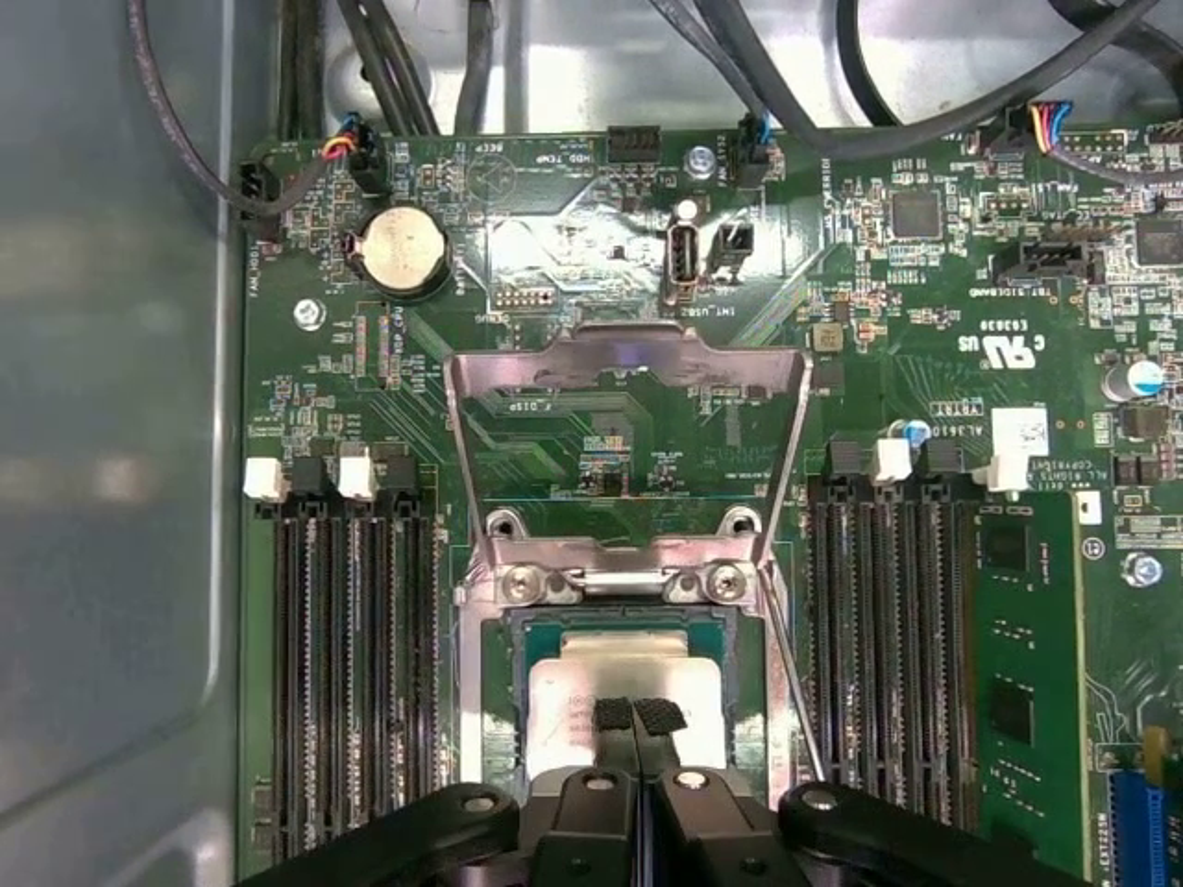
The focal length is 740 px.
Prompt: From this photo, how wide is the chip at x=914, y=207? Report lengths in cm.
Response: 1.1 cm

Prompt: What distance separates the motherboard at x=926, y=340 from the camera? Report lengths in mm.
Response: 174 mm

